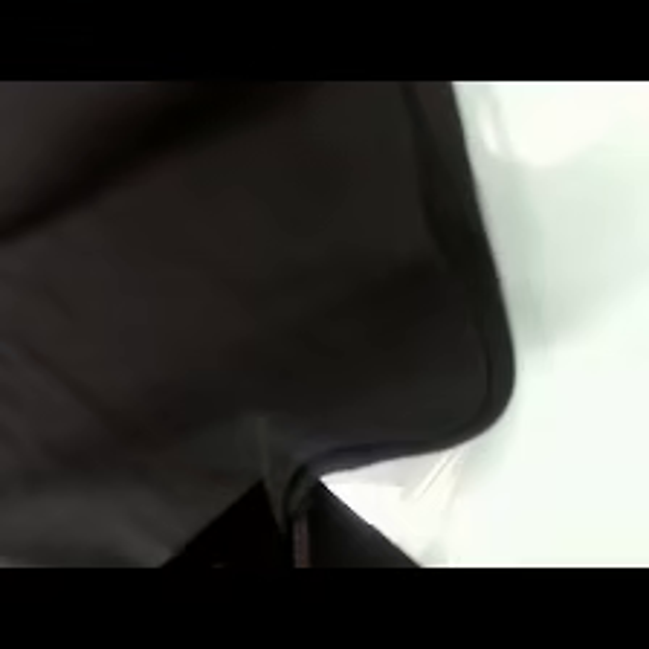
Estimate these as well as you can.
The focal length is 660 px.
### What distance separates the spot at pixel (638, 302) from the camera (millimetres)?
152 millimetres, roughly.

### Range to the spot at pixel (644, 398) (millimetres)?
Roughly 162 millimetres.

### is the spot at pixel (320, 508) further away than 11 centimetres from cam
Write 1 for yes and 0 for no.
1

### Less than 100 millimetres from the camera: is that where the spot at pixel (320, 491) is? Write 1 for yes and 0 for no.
0

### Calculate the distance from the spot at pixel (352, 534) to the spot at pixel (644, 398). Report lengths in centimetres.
That's roughly 8.0 centimetres.

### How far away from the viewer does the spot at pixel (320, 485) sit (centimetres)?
It's 18.2 centimetres away.

